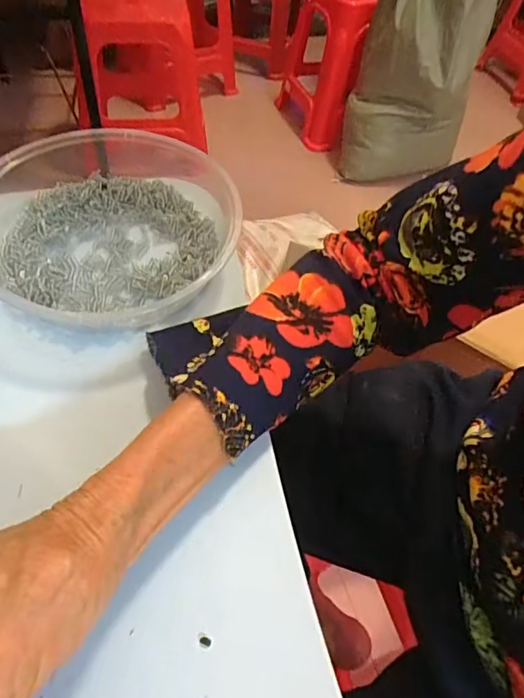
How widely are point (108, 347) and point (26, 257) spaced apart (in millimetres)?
95

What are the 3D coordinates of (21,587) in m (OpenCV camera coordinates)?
(-0.082, 0.080, 0.174)

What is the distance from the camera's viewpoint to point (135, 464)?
0.218m

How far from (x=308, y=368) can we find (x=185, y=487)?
0.313ft

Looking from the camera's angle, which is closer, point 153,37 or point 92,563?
point 92,563

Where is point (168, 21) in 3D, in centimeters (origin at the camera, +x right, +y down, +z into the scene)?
(-25.9, -90.9, 127.0)

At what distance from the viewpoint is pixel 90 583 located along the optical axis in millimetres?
188

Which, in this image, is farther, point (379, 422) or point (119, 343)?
point (379, 422)

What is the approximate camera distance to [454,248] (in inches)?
10.54

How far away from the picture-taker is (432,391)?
1.424 ft

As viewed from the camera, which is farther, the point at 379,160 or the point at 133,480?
the point at 379,160

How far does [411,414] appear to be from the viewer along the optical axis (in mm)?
429

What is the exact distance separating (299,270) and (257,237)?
0.798m

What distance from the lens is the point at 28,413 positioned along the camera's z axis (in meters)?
0.290

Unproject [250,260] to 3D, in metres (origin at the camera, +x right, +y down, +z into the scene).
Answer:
(-0.025, -0.195, 1.049)

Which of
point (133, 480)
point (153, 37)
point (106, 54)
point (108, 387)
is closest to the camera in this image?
point (133, 480)

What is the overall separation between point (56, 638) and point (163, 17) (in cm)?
149.3

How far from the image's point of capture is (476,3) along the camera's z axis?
1293 mm

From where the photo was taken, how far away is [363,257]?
0.296 metres

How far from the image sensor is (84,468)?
0.285 meters

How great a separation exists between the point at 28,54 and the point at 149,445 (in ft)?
6.035

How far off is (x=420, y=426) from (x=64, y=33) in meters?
1.586

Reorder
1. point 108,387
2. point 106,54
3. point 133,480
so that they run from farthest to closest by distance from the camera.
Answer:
point 106,54, point 108,387, point 133,480
